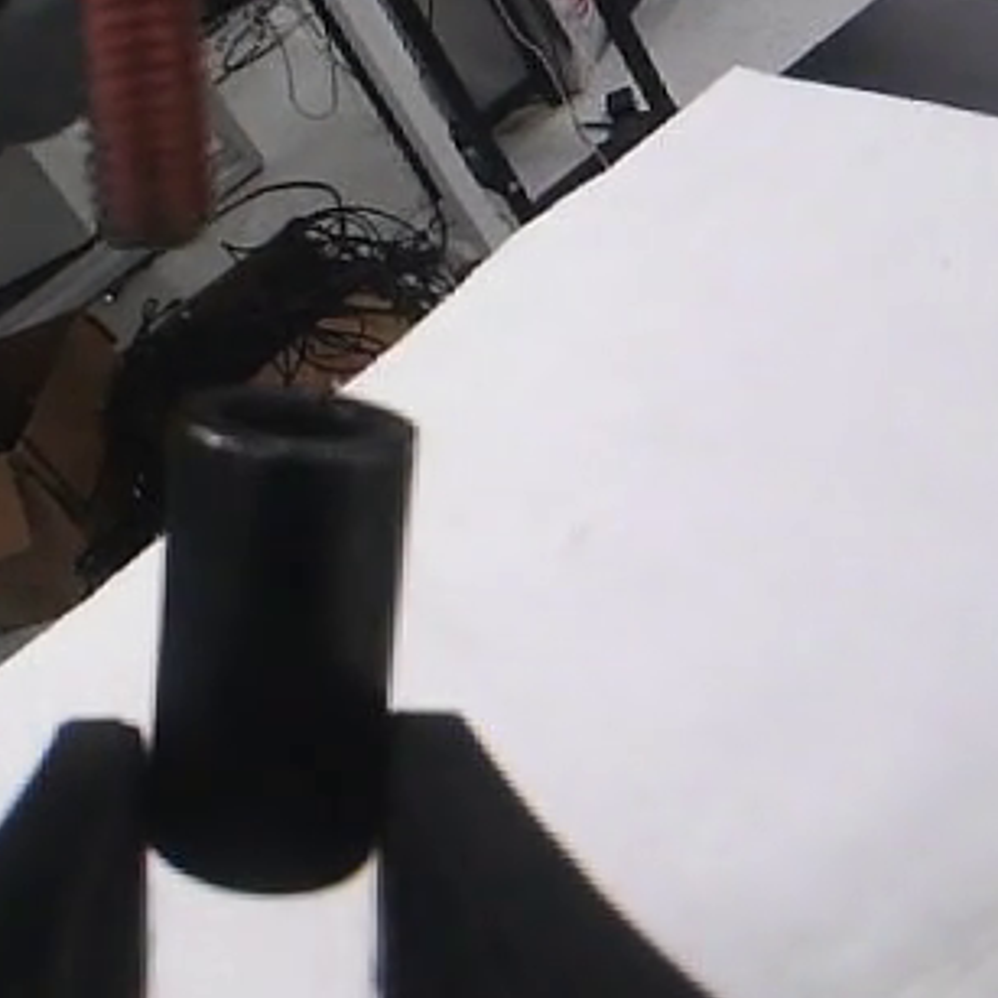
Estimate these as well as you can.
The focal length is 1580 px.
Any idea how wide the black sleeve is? roughly 0.017 meters
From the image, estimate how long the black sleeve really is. 0.035 meters.
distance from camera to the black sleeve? Roughly 0.108 meters.
